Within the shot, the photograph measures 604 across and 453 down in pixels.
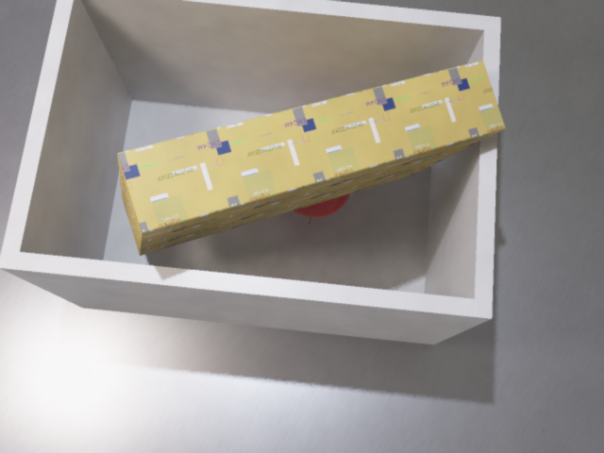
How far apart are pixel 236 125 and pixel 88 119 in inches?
9.30

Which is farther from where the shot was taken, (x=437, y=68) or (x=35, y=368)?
(x=35, y=368)

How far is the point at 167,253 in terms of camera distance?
751 millimetres

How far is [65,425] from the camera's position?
70.6cm

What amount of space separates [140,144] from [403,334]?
0.366m

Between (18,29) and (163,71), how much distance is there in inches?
9.17

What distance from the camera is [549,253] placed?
76.1 cm

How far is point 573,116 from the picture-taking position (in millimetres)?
804

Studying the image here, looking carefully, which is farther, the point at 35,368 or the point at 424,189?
the point at 424,189

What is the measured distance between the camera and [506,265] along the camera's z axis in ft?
2.482

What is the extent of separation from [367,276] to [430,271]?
0.071 m

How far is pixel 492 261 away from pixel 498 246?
0.241 meters

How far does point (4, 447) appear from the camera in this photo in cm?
70.0

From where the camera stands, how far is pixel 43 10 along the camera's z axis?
32.65 inches

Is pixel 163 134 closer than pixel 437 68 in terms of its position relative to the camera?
No

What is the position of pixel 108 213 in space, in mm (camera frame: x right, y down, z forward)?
(-212, -14, 749)

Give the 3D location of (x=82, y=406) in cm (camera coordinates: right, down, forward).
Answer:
(-22.8, 18.7, 71.1)

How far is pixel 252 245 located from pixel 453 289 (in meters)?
0.245

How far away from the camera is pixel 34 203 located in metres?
0.548

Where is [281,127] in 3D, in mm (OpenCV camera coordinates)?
(-15, -71, 489)

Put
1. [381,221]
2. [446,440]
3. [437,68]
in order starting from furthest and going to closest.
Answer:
[381,221] > [446,440] > [437,68]

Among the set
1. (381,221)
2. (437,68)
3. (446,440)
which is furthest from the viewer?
(381,221)

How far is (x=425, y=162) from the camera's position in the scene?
612 mm
